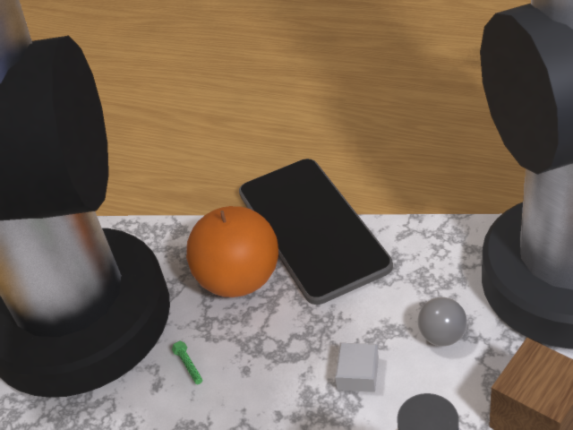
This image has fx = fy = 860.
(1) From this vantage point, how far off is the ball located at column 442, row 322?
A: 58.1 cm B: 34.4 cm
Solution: A
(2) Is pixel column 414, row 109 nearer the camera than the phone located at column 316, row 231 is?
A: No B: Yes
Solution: A
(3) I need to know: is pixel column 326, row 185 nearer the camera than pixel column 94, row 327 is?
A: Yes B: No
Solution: B
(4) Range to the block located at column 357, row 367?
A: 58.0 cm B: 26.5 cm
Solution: A
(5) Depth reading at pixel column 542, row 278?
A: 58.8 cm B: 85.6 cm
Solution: A
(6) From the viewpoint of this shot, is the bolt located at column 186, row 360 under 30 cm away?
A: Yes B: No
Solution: B
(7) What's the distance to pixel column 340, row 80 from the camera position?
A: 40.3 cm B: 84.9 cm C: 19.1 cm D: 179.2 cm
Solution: B
